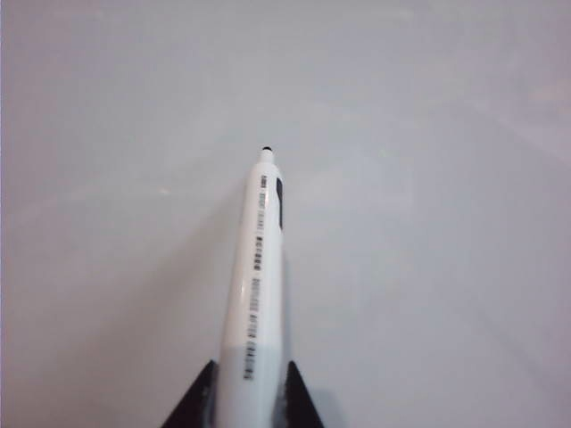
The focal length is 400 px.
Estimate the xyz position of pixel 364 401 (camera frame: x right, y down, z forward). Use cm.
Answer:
(5.1, 13.1, 28.2)

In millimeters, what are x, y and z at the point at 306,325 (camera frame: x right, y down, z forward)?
(11, 75, 272)

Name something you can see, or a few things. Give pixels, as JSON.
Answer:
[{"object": "pen", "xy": [257, 295]}]

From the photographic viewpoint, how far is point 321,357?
0.28 meters

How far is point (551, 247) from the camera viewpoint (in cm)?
22.6

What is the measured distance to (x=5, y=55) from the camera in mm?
242

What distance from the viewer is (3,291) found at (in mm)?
293

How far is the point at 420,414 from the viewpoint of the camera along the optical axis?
0.929 ft

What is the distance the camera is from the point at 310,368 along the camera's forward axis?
27.7 cm

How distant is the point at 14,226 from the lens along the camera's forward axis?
0.940 ft

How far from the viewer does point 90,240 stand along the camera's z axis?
0.906 feet
